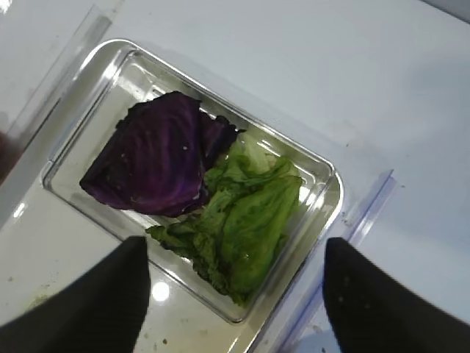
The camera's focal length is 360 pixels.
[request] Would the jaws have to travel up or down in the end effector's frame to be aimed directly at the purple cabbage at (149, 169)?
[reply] down
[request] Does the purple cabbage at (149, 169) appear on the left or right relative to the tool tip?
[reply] left
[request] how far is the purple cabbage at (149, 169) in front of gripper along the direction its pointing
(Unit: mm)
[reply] around 164 millimetres
